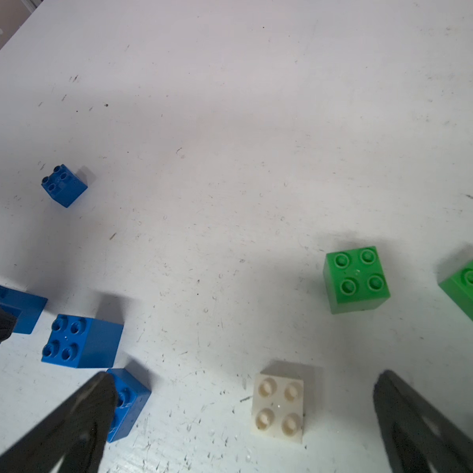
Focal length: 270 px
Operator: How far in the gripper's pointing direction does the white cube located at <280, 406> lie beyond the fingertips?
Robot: That'd be 4.0 cm.
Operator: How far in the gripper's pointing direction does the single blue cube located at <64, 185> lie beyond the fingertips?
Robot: That'd be 21.2 cm.
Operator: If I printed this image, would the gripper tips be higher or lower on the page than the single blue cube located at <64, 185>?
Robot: In the image, the gripper tips appear lower than the single blue cube located at <64, 185>.
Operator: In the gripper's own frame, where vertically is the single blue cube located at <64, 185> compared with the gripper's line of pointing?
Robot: Roughly 0.4 cm up.
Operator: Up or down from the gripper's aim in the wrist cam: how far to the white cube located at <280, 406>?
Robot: Just 7.4 cm down.
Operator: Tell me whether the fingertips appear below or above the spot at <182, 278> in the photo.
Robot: In the photo, the fingertips are below the spot at <182, 278>.
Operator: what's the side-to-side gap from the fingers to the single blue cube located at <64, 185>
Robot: Roughly 19.5 cm left.
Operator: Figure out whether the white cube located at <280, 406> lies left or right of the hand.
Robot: The answer is right.
